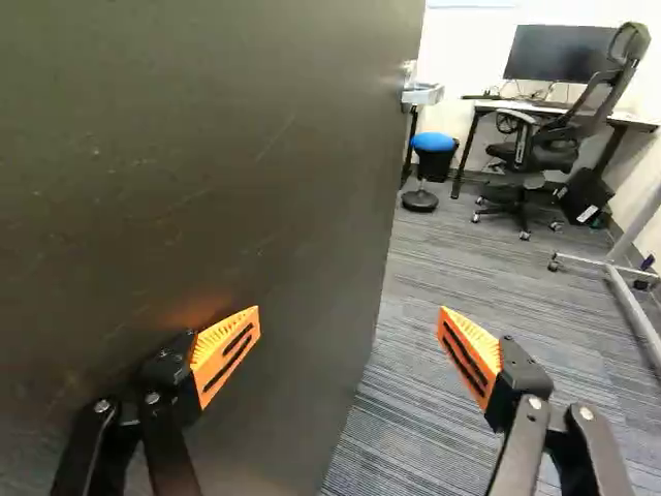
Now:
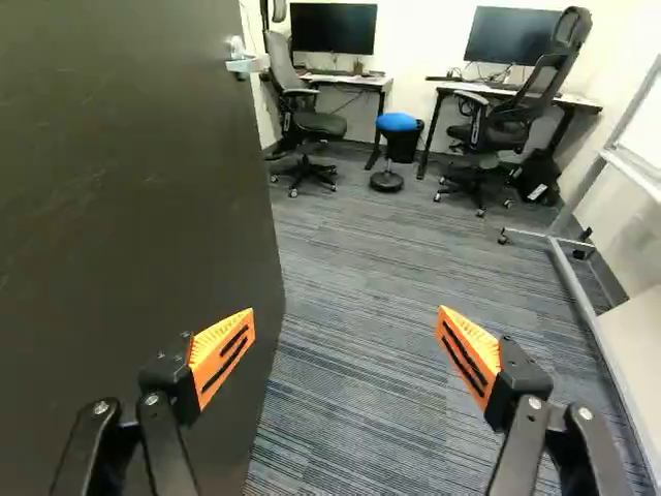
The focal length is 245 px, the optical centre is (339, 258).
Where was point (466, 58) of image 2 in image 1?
[505, 76]
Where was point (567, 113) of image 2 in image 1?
[617, 131]
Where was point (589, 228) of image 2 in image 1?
[650, 256]
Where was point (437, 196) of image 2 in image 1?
[475, 217]
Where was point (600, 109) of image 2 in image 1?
[656, 127]
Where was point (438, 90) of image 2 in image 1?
[475, 108]
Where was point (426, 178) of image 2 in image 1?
[461, 197]
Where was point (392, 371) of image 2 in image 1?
[438, 417]
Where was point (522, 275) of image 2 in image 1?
[578, 308]
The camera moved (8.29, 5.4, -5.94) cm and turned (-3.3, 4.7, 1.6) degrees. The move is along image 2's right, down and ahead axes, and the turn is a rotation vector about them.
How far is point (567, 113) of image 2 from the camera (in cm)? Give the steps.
In image 1: (617, 131)
Lens distortion: too large to triangulate
Depth: about 210.9 cm
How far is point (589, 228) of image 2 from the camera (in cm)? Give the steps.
In image 1: (650, 256)
Lens distortion: too large to triangulate
Depth: about 163.8 cm
